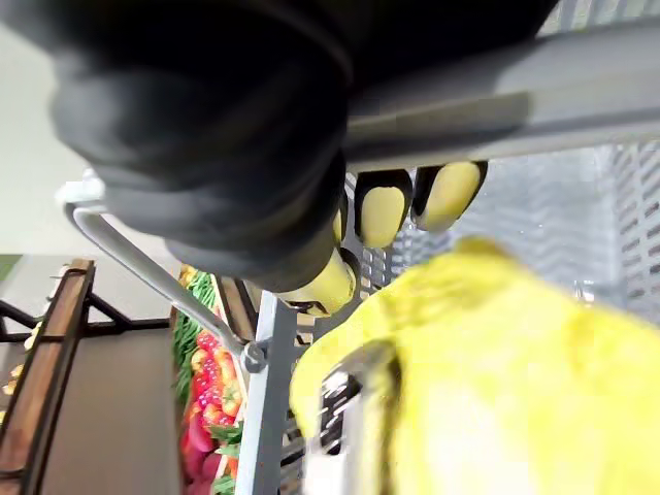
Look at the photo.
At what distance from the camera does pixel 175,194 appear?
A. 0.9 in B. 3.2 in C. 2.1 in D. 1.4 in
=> C
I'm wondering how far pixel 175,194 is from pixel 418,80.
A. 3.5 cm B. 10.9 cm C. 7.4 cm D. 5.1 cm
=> D
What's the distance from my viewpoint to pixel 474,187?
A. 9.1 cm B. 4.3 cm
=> A
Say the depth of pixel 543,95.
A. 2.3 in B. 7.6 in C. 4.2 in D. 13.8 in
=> A
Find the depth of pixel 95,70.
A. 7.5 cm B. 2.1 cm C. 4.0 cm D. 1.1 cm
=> C
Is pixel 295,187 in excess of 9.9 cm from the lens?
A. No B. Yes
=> A
